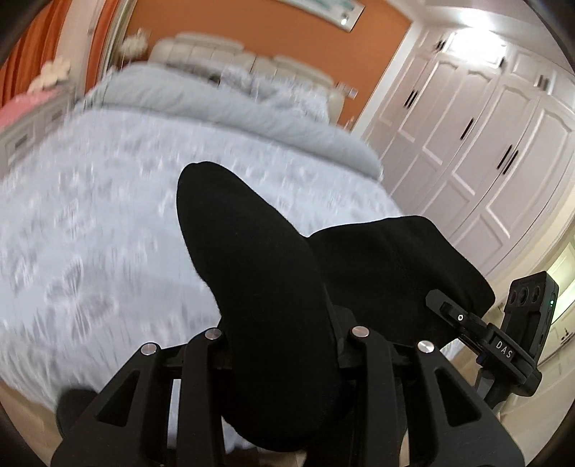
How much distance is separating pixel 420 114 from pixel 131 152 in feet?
7.338

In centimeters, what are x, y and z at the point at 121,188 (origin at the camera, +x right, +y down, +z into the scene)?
(-40.3, -11.1, 42.4)

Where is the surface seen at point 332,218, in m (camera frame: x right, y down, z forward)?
(0.148, -0.047, 0.691)

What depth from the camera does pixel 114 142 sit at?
1.764 feet

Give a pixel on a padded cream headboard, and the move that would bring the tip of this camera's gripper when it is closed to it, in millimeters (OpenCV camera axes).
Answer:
(215,54), offset (-589, -1538, 1192)

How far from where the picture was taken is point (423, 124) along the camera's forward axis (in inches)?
61.74

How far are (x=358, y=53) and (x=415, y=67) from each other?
650 mm

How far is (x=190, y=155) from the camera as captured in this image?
0.648 m

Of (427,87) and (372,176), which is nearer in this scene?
(372,176)

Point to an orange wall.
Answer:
[272, 39]

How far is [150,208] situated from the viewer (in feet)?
1.399

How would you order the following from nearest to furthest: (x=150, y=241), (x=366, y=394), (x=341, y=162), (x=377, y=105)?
(x=366, y=394), (x=150, y=241), (x=341, y=162), (x=377, y=105)

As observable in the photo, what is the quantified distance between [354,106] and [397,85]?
607 mm

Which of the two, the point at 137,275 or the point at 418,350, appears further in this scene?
the point at 137,275

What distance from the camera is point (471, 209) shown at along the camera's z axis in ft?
3.639

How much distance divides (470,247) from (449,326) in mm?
1409

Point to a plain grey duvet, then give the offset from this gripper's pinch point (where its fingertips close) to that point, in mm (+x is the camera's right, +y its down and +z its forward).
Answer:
(230, 111), offset (-270, -626, 800)

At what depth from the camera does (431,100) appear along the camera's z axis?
1.443 metres

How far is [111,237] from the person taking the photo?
1.083 ft

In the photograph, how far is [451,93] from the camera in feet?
3.987
